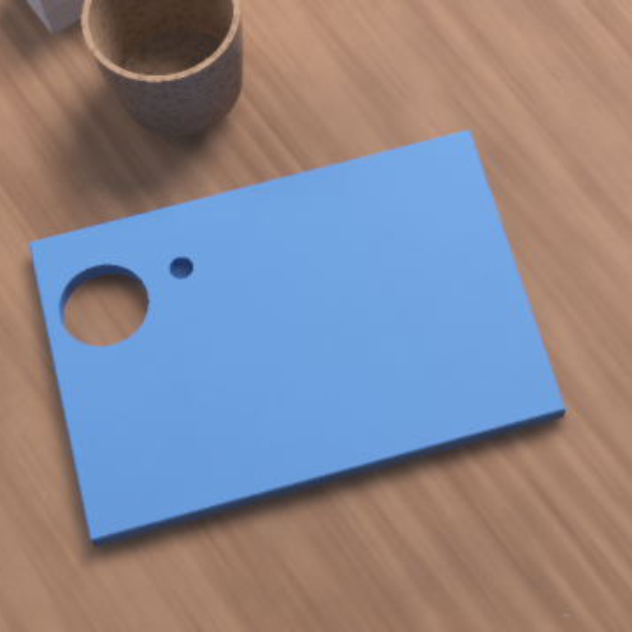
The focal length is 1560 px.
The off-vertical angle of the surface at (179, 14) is 7°.
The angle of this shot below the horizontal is 66°.
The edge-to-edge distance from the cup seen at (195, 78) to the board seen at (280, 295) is 3.1 centimeters.
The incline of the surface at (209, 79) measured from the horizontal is 86°.
